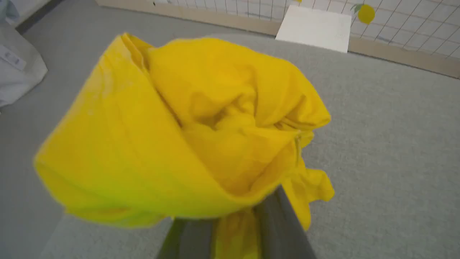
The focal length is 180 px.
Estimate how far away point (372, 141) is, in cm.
16.0
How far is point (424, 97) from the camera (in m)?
0.180
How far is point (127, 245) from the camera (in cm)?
14.9
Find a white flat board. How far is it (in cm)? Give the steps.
Position in the image: (312, 27)
Endpoints: (282, 20), (349, 33)
Size in pixels = √((349 − 282)² + (33 − 20)²) = 68 px
Physical size ≈ 21.7 cm
Distance = focal length × physical size ÷ size in pixels = 180 × 21.7 ÷ 68 = 57.4 cm
